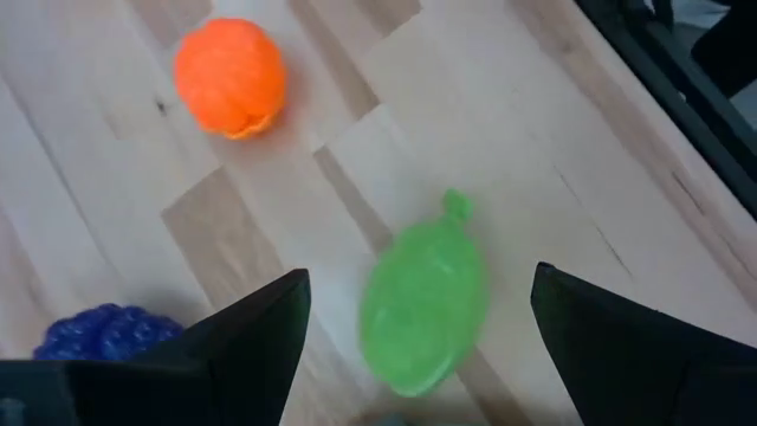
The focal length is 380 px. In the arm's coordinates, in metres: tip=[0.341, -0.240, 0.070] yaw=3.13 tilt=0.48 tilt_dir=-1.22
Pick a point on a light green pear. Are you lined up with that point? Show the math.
Light green pear: pixel (422, 301)
Where the gripper would land: (425, 277)
Gap right in the picture ≈ -0.001 m
Gap up in the picture ≈ -0.009 m
Picture right, in the arm's axes = (cos(yaw), sin(yaw)) = (cos(3.13), sin(3.13)) = (-1.000, 0.012)
Picture up, in the arm's axes = (-sin(yaw), cos(yaw)) = (-0.012, -1.000)
Move = gap right · picture right + gap up · picture up = -0.001 · (-1.000, 0.012) + (-0.009) · (-0.012, -1.000) = (0.001, 0.009) m
Goal = tip + move = (0.341, -0.240) + (0.001, 0.009) = (0.342, -0.231) m
Length of the move = √(0.001² + 0.009²) = 0.009 m
Lined up (within 0.02 m)? 0.009 < 0.02, so yes
